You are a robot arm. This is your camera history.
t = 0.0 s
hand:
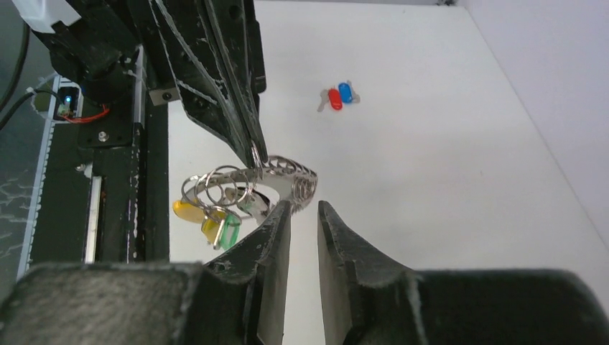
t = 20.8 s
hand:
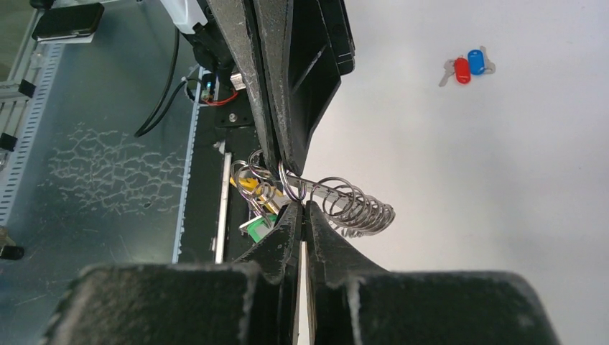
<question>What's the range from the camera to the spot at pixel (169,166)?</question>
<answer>roughly 0.517 meters</answer>
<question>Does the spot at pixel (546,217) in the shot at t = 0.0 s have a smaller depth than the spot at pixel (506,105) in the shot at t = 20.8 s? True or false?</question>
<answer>false</answer>
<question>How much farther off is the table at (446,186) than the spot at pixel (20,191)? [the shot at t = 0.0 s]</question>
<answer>roughly 0.123 meters</answer>
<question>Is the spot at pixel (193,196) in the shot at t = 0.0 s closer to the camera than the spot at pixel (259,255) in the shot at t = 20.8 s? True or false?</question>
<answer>false</answer>
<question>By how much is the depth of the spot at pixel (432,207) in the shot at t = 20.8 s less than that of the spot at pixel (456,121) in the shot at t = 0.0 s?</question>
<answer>0.169 meters</answer>
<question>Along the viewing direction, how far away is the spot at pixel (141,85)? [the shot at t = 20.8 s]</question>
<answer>roughly 0.589 meters</answer>
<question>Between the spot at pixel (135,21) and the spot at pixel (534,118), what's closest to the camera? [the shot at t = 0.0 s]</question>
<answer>the spot at pixel (135,21)</answer>
